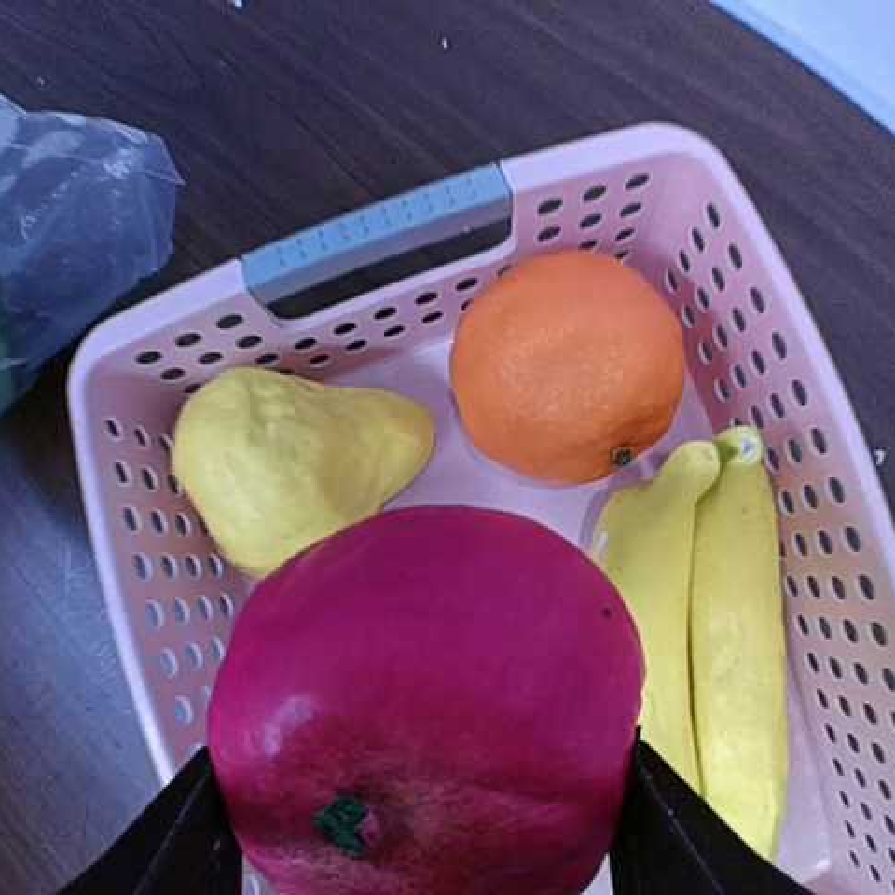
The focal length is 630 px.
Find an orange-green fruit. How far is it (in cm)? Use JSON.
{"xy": [569, 345], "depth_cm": 16.8}
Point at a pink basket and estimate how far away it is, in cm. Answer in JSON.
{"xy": [647, 194], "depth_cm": 18.1}
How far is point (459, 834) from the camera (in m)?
0.068
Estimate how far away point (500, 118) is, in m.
0.264
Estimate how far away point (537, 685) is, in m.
0.074
